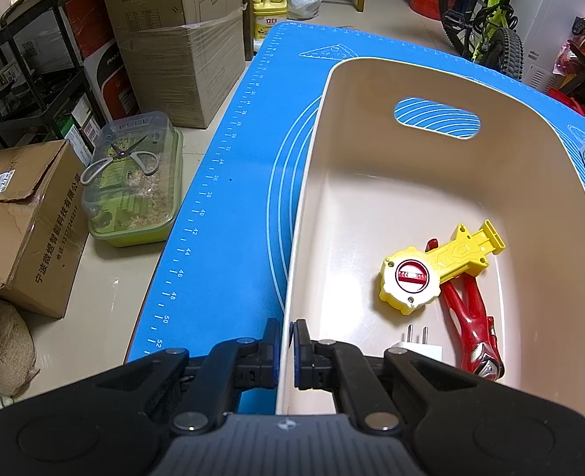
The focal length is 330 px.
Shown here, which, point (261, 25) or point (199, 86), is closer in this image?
point (199, 86)

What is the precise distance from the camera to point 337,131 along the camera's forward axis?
26.0 cm

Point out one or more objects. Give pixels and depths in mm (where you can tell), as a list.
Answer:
- yellow toy [431, 269]: 224 mm
- beige bin [308, 208]
- red toy [471, 326]: 212 mm
- white plug [415, 350]

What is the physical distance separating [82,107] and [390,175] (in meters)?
0.881

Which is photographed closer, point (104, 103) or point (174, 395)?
point (174, 395)

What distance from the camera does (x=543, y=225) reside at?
8.42 inches

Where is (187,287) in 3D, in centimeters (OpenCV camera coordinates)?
(-8.3, 3.9, 24.4)

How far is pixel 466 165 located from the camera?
274 mm

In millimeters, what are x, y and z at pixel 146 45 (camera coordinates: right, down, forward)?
(-394, -529, 708)

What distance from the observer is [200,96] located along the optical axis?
2.796 feet

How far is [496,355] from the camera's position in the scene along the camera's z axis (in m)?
0.195

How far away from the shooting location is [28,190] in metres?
0.542

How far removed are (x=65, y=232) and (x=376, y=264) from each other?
74.0cm

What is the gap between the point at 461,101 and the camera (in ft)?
0.747

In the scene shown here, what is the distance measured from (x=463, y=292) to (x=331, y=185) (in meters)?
0.149

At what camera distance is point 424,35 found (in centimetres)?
143.8

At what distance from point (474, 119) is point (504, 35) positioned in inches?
16.72

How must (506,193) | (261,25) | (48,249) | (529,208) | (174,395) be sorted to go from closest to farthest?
1. (174,395)
2. (529,208)
3. (506,193)
4. (48,249)
5. (261,25)
